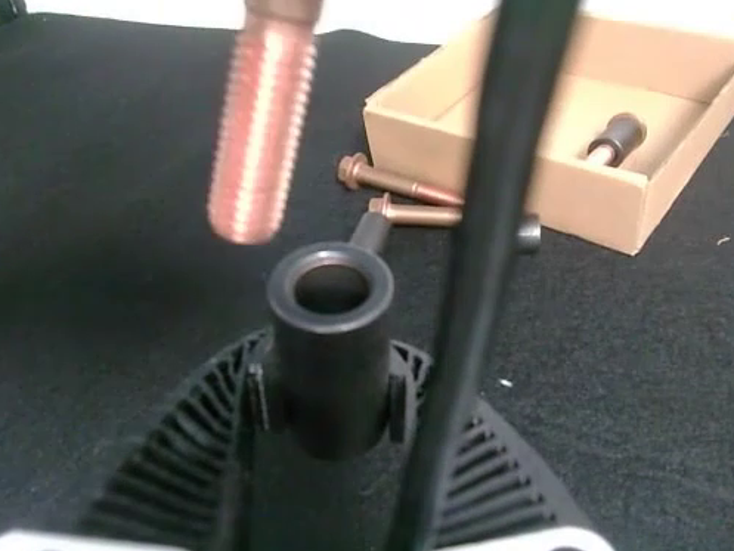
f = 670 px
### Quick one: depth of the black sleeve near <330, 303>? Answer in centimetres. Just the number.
11.2

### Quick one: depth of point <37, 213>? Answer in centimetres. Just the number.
37.4

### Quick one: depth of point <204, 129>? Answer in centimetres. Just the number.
42.7

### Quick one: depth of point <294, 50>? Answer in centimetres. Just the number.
8.7

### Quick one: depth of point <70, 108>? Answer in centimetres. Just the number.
47.7

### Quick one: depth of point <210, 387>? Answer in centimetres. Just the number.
10.8

